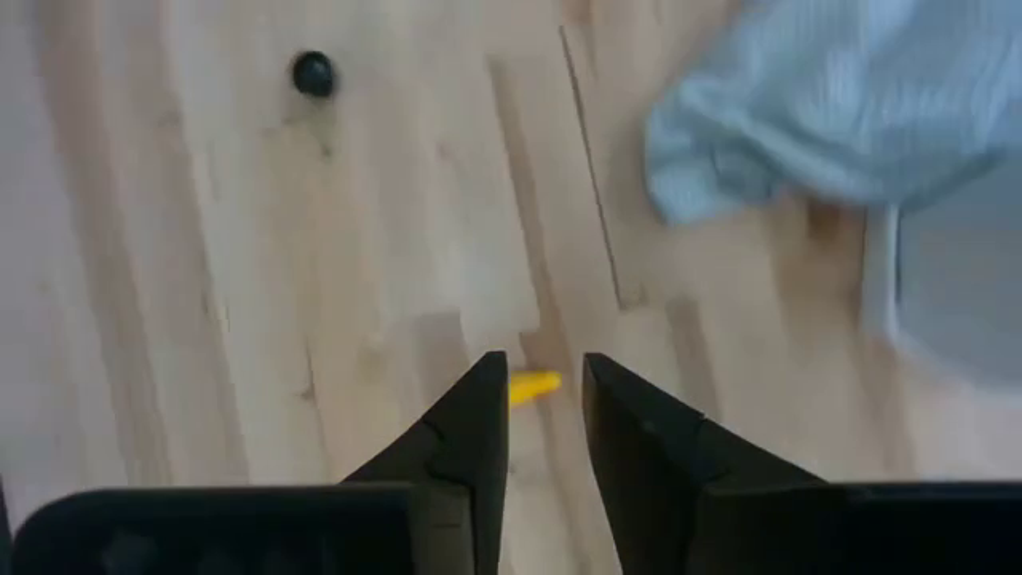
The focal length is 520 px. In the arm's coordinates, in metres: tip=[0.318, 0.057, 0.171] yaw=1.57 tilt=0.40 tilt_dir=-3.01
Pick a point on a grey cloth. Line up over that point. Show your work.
Grey cloth: at (850, 98)
Spot straight below the gripper: (546, 331)
Error right in the image ≈ 0.152 m
Error up in the image ≈ 0.118 m
Image right, in the arm's axes = (cos(yaw), sin(yaw)) = (cos(1.57), sin(1.57)) = (0.001, 1.000)
Image up, in the arm's axes = (-sin(yaw), cos(yaw)) = (-1.000, 0.001)
Move = error right × image right + error up × image up = 0.152 × (0.001, 1.000) + 0.118 × (-1.000, 0.001) = (-0.118, 0.152) m
Target = tip + move = (0.318, 0.057) + (-0.118, 0.152) = (0.200, 0.209) m
Distance to move = √((-0.118)² + 0.152²) = 0.192 m
Lined up to begin with (within 0.02 m)? 0.192 ≥ 0.02, so no
